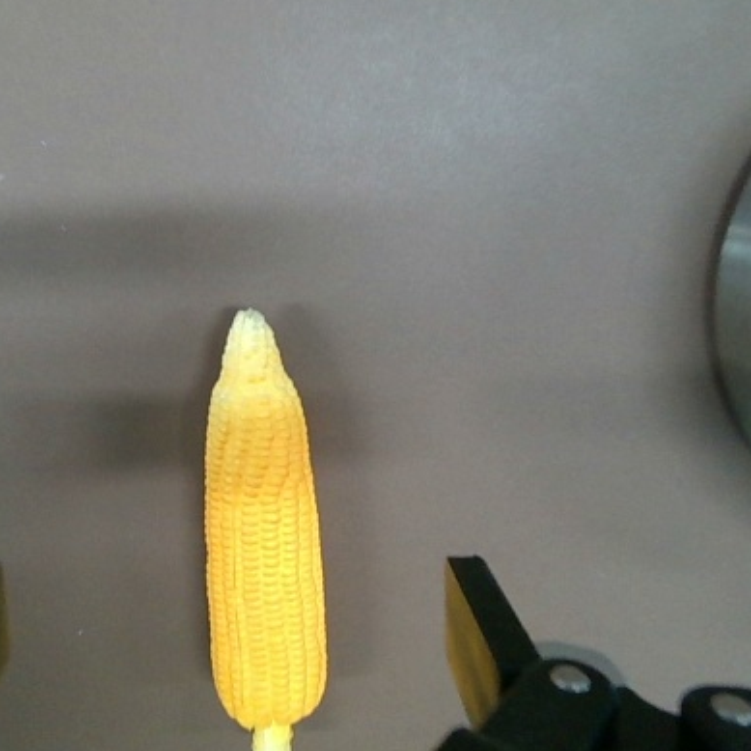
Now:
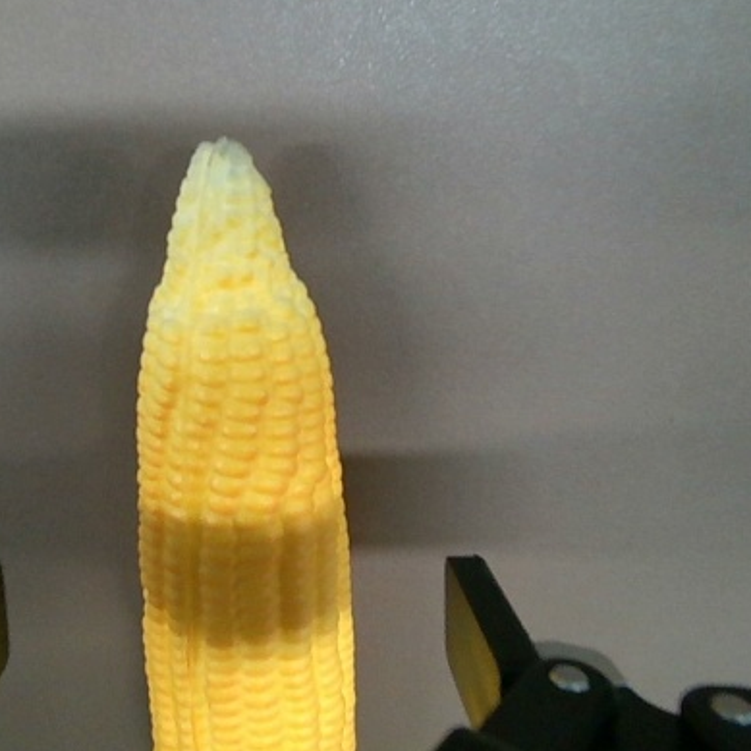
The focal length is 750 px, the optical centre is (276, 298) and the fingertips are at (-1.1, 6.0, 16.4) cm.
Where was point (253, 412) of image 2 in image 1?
[267, 444]
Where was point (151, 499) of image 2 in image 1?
[214, 491]
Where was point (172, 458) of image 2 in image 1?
[226, 469]
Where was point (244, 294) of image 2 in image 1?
[261, 386]
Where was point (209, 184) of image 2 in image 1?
[243, 332]
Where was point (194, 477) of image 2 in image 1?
[236, 479]
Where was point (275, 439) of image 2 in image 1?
[277, 457]
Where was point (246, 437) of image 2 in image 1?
[263, 457]
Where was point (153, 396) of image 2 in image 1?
[216, 438]
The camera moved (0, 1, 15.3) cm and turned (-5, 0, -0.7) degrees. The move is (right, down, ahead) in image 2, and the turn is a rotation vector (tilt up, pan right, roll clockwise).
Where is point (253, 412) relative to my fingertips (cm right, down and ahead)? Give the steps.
Match in image 1: (267, 444)
Lens distortion: small, but the parallax is too slight for a reliable depth
Depth ≈ 14.5 cm
Right of the camera = (x - centre x) * depth / focal length = (253 - 276) * 14.5 / 750 = -0.4 cm
Down from the camera = (y - centre y) * depth / focal length = (412 - 298) * 14.5 / 750 = 2.2 cm
Offset = (right, down, depth) - fingertips = (-0.4, 2.2, 14.5) - (-1.1, 6.0, 16.4) = (0.7, -3.8, -1.9) cm
Between the fingers? no
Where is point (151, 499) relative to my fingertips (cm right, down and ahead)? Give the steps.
Match in image 1: (214, 491)
Lens distortion: small
Without the rotation = (214, 491) rotated by (5, 0, 0.7) degrees = (213, 422)
Disparity in y = 422 - 499 = -77 px
Pixels from centre = 422 - 298 = 124 px
Depth = (focal length * move down - pixels from centre * move ahead) / disparity = (750 * 1 - 124 * 15.3) / (-77) = (750 - 1897.2) / (-77) = -1147.2 / (-77) = 14.9 cm
Right of the camera = (x - centre x) * depth / focal length = (151 - 276) * 14.9 / 750 = -2.5 cm
Down from the camera = (y - centre y) * depth / focal length = (499 - 298) * 14.9 / 750 = 4.0 cm
Offset = (right, down, depth) - fingertips = (-2.5, 4.0, 14.9) - (-1.1, 6.0, 16.4) = (-1.4, -2.0, -1.5) cm
Between the fingers? no
